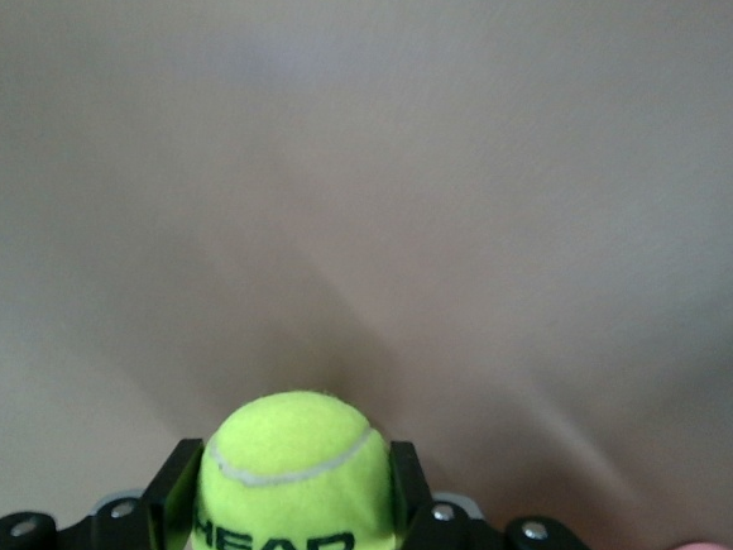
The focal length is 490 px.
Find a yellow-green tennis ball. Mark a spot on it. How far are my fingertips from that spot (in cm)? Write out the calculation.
Where the fingertips would meet: at (299, 465), depth ≈ 16.4 cm
Yellow-green tennis ball: at (293, 488), depth ≈ 12.3 cm
Forward = object depth - fingertip depth = 12.3 - 16.4 = -4.1 cm
Right of the fingertips ≈ 0.1 cm
Down from the fingertips ≈ -0.9 cm
Total distance = sqrt(forward^2 + right^2 + down^2) = sqrt((-4.1)^2 + 0.1^2 + (-0.9)^2) = 4.2 cm
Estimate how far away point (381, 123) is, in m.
0.158
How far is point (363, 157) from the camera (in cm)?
16.1
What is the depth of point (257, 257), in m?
0.174
